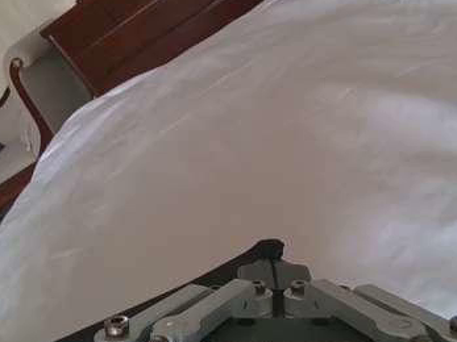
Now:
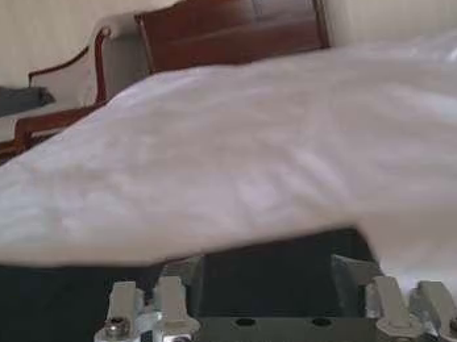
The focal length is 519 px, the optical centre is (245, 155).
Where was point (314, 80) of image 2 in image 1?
[238, 83]
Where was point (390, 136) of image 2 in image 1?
[349, 193]
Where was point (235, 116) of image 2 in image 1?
[158, 182]
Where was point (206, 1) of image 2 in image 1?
out of view
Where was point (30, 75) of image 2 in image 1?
out of view
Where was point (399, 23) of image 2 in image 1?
out of view
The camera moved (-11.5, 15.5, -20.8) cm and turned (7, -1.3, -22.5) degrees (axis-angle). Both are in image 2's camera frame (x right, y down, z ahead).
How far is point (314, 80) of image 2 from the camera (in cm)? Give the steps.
Same point in image 1: (238, 83)
Lens distortion: small
With the camera's turn undone = (238, 83) rotated by (-7, 1.3, 22.5) degrees = (265, 150)
Parallax in y = 150 - 80 = 70 px
Pixels from centre = 150 - 155 = -5 px
Depth = (focal length * move down - pixels from centre * move ahead) / parallax = (519 * 15.5 - (-5) * (-20.8)) / 70 = (8044.5 - 104) / 70 = 7940.5 / 70 = 113.4 cm
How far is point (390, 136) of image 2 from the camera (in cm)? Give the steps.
Same point in image 1: (349, 193)
Lens distortion: small
With the camera's turn undone = (349, 193) rotated by (-7, 1.3, 22.5) degrees = (328, 297)
Parallax in y = 297 - 136 = 161 px
Pixels from centre = 297 - 155 = 142 px
Depth = (focal length * move down - pixels from centre * move ahead) / parallax = (519 * 15.5 - 142 * (-20.8)) / 161 = (8044.5 - (-2953.6)) / 161 = 10998.1 / 161 = 68.3 cm
